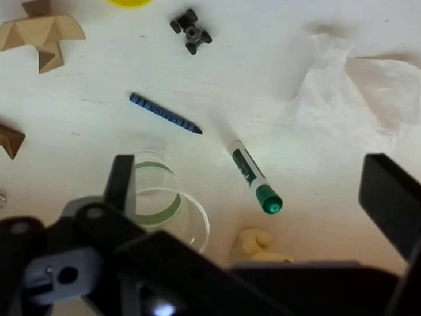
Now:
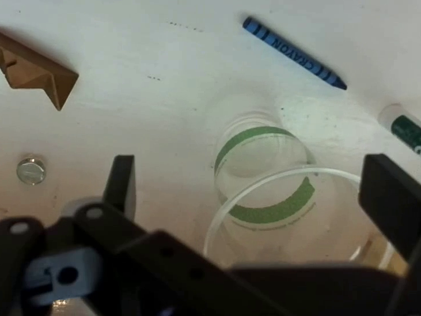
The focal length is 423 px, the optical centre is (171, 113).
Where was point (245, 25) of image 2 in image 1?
[130, 98]
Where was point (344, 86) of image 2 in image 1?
[200, 132]
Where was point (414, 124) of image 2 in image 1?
[241, 154]
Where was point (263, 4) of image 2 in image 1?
[141, 85]
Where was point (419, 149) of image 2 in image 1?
[241, 170]
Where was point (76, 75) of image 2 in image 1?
[23, 135]
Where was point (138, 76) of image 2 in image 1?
[65, 133]
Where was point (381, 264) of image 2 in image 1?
[244, 248]
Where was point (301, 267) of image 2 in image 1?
on the gripper
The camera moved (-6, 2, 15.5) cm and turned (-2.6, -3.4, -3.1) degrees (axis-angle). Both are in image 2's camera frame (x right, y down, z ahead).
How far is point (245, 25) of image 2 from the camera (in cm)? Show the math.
Match in image 1: (130, 98)
Lens distortion: small
With the camera's turn undone = (130, 98) rotated by (2.6, 3.4, 3.1) degrees = (157, 77)
Shift in x = 157 − 245 = -88 px
Pixels from centre = 157 − 171 = -14 px
Depth = (focal length × move right − pixels from centre × move ahead) / shift = (423 × (-6) − (-14) × 15.5) / (-88) = (-2538 − (-217)) / (-88) = -2321 / (-88) = 26.4 cm
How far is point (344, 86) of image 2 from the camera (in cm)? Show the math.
Match in image 1: (200, 132)
Lens distortion: small
With the camera's turn undone = (200, 132) rotated by (2.6, 3.4, 3.1) degrees = (225, 115)
Shift in x = 225 − 344 = -119 px
Pixels from centre = 225 − 171 = 54 px
Depth = (focal length × move right − pixels from centre × move ahead) / shift = (423 × (-6) − 54 × 15.5) / (-119) = (-2538 − 837) / (-119) = -3375 / (-119) = 28.4 cm
